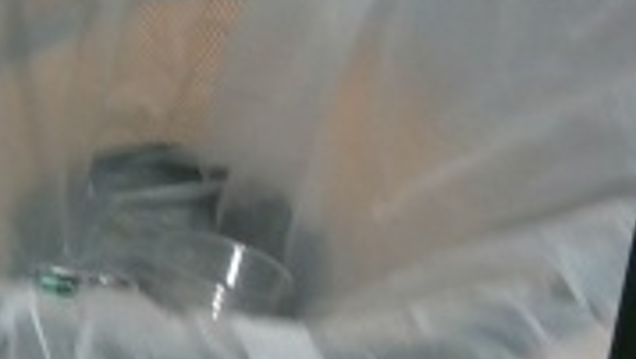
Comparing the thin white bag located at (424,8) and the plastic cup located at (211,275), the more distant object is the plastic cup.
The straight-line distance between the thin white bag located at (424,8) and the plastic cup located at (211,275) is 0.176 m.
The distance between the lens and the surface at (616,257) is 0.139 m.
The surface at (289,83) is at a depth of 0.338 m.
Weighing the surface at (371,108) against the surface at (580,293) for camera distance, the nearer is the surface at (580,293).
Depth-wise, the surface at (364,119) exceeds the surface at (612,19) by 0.108 m.
